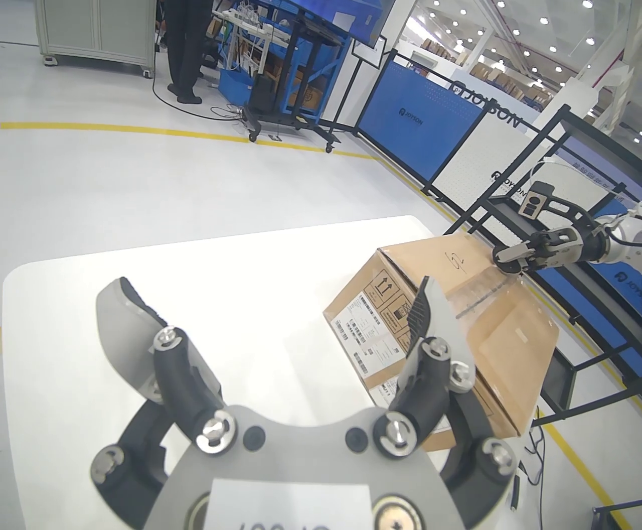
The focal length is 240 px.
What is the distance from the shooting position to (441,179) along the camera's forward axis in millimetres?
3006

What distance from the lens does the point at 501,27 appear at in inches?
130.47

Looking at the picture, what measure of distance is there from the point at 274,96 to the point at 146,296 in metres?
2.727

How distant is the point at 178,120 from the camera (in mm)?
2005

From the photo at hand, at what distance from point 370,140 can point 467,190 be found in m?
1.637

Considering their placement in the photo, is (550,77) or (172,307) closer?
(172,307)

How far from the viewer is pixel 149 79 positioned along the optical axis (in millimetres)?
2341

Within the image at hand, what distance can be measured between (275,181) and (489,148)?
2432mm

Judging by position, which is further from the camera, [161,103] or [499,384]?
[161,103]

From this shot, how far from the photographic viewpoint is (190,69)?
2.061 metres

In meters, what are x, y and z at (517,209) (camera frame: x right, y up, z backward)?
(0.949, 0.270, -1.033)

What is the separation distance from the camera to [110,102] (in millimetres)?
1808

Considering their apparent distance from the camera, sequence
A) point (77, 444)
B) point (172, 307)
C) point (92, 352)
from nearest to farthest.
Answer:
point (77, 444), point (92, 352), point (172, 307)

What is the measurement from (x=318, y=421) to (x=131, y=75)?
3.432 metres

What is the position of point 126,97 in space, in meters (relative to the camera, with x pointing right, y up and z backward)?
(-1.556, 1.484, -1.940)

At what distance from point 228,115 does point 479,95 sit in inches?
106.62

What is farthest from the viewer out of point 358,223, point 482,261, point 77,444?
point 358,223

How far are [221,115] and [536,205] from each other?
2770mm

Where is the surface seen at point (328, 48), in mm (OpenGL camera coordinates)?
(238, 2444, -2533)

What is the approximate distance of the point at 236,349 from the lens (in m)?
0.320

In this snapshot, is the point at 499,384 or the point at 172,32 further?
the point at 172,32

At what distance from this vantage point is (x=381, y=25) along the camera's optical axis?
219.0 centimetres

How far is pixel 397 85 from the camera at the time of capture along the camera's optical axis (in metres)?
3.108
